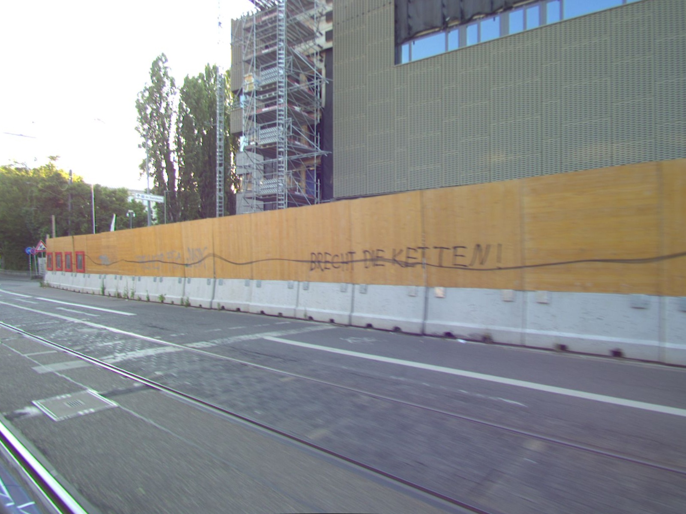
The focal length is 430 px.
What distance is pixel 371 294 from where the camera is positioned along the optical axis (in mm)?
10039

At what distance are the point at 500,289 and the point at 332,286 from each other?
419 centimetres

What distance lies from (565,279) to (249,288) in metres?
8.82

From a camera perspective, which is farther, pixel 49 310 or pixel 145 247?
pixel 145 247

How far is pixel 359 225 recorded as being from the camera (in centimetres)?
1021

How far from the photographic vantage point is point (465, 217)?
337 inches

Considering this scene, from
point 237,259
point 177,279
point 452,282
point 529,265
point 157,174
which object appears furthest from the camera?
point 157,174

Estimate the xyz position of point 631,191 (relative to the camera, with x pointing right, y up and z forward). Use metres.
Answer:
(4.50, 1.00, 6.82)

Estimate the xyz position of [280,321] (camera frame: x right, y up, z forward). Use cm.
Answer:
(-174, -175, 1184)

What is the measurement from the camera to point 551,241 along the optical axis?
7.61 m

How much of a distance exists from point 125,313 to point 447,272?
1027 centimetres

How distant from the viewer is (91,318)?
39.3ft

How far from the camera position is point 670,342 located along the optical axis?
6524 millimetres

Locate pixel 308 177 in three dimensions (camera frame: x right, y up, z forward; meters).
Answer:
(-2.43, 5.30, 29.47)

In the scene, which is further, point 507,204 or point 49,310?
point 49,310

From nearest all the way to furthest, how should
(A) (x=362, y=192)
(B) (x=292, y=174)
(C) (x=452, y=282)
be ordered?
(C) (x=452, y=282) → (A) (x=362, y=192) → (B) (x=292, y=174)

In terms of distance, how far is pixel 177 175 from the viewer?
4524 cm

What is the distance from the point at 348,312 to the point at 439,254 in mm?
2746

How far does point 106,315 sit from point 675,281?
44.7 feet

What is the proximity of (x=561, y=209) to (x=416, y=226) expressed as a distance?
279cm

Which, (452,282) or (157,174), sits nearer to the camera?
(452,282)

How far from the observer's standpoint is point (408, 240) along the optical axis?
9338mm

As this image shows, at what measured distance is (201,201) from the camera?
53539 mm
